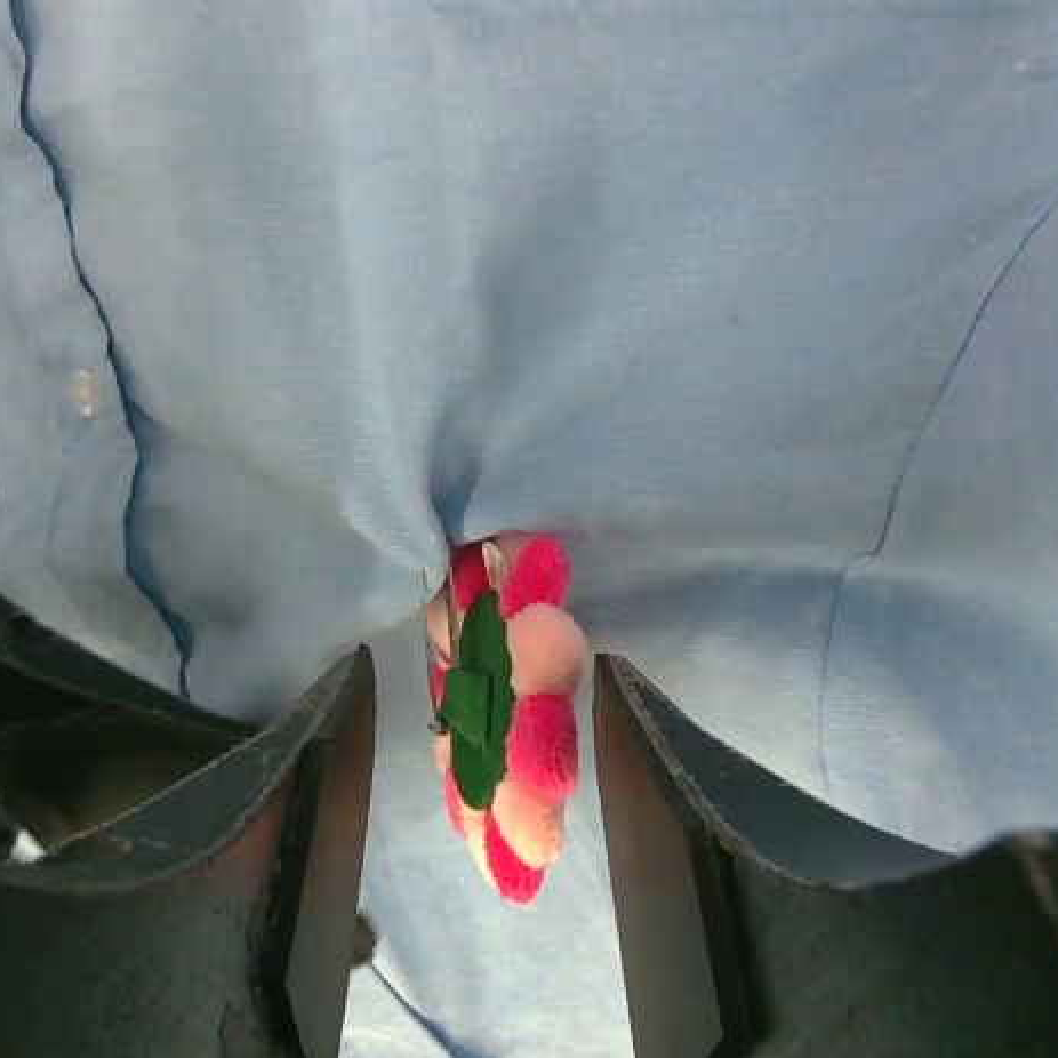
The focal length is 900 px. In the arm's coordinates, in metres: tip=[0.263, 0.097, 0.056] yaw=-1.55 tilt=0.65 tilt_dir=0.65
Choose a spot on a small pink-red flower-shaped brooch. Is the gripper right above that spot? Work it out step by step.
Small pink-red flower-shaped brooch: at (506, 743)
Where the gripper would land: (504, 654)
Error right in the picture: about 0.003 m
Error up in the picture: about -0.014 m
Picture right, in the arm's axes = (cos(yaw), sin(yaw)) = (cos(-1.55), sin(-1.55)) = (0.021, -1.000)
Picture up, in the arm's axes = (-sin(yaw), cos(yaw)) = (1.000, 0.021)
Move = error right * picture right + error up * picture up = 0.003 * (0.021, -1.000) + (-0.014) * (1.000, 0.021) = (-0.014, -0.003) m
Goal = tip + move = (0.263, 0.097) + (-0.014, -0.003) = (0.249, 0.094) m
Length of the move = sqrt((-0.014)^2 + (-0.003)^2) = 0.014 m
Lined up (within 0.02 m)? 0.014 < 0.02, so yes
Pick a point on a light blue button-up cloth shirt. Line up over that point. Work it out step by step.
Light blue button-up cloth shirt: at (684, 298)
Where the gripper would land: (504, 654)
Error right in the picture: about 0.022 m
Error up in the picture: about 0.059 m
Picture right, in the arm's axes = (cos(yaw), sin(yaw)) = (cos(-1.55), sin(-1.55)) = (0.021, -1.000)
Picture up, in the arm's axes = (-sin(yaw), cos(yaw)) = (1.000, 0.021)
Move = error right * picture right + error up * picture up = 0.022 * (0.021, -1.000) + 0.059 * (1.000, 0.021) = (0.059, -0.021) m
Goal = tip + move = (0.263, 0.097) + (0.059, -0.021) = (0.322, 0.076) m
Length of the move = sqrt(0.059^2 + (-0.021)^2) = 0.063 m
Already lined up (within 0.02 m)? 0.063 >= 0.02, so no
